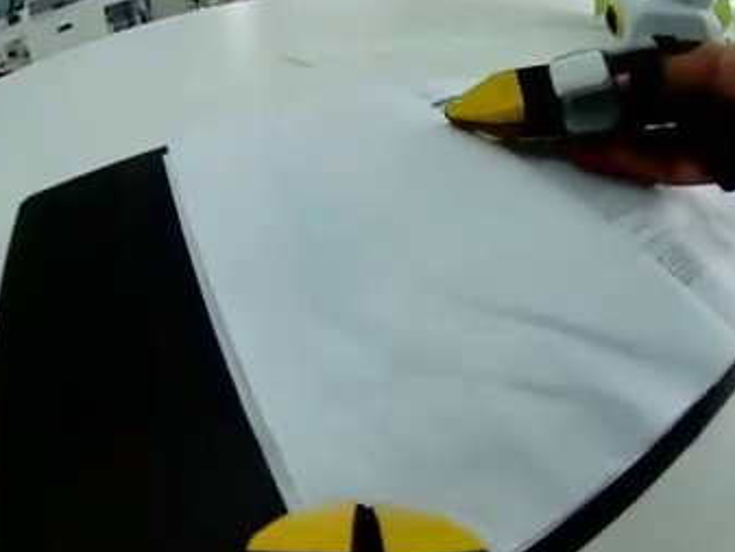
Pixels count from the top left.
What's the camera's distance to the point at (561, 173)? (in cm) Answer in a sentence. The point at (561, 173) is at a depth of 24.7 centimeters.
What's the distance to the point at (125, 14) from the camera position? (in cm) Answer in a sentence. The point at (125, 14) has a depth from the camera of 330.6 centimeters.
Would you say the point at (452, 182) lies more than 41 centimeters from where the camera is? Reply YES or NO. NO
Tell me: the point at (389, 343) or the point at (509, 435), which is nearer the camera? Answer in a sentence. Between the point at (509, 435) and the point at (389, 343), the nearer to the camera turns out to be the point at (509, 435).
